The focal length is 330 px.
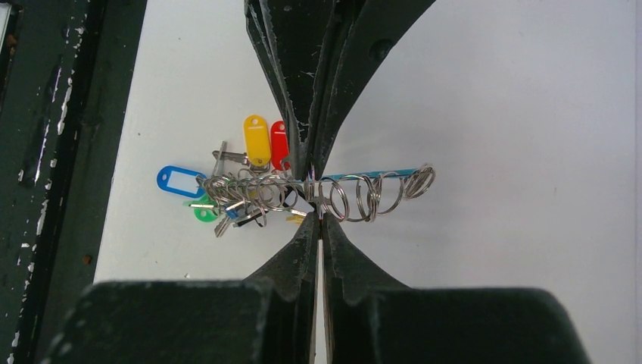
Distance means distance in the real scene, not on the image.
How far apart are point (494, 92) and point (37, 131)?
0.486m

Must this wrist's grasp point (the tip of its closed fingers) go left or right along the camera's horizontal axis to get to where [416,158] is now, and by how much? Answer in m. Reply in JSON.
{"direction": "right", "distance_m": 0.108}

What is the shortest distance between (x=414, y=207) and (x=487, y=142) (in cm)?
13.9

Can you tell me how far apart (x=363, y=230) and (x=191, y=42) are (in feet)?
0.816

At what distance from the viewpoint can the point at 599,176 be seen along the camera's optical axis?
1.559 ft

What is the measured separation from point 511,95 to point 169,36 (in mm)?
414

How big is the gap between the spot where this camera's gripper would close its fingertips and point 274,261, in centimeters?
5.9

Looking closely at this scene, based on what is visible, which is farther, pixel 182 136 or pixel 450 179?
pixel 450 179

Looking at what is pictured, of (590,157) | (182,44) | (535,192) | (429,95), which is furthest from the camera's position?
(590,157)

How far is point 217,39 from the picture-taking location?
309 millimetres

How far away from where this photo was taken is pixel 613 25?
20.22 inches

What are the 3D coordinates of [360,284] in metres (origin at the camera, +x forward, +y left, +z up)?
(0.074, -0.008, -0.023)

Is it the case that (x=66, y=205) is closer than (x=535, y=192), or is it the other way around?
(x=66, y=205)

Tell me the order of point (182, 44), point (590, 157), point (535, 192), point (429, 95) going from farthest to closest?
1. point (590, 157)
2. point (535, 192)
3. point (429, 95)
4. point (182, 44)

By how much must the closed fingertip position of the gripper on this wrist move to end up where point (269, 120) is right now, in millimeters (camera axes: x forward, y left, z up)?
(170, 51, 77)

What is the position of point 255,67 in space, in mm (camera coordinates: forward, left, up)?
(319, 67, 113)

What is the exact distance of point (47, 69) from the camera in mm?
261

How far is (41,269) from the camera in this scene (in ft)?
0.831

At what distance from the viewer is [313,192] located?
15.5 centimetres

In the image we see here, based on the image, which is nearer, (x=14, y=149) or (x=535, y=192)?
(x=14, y=149)

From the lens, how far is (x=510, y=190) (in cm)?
41.7

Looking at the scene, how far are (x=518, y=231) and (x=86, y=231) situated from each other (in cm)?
47.3

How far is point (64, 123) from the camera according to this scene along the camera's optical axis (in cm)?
26.5

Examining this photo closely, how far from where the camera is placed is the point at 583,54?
0.485 m

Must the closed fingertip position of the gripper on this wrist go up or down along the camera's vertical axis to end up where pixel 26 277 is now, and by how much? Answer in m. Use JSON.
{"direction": "down", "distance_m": 0.056}

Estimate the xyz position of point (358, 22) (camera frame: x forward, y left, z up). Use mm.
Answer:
(95, -10, 47)

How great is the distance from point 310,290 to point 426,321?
0.040m
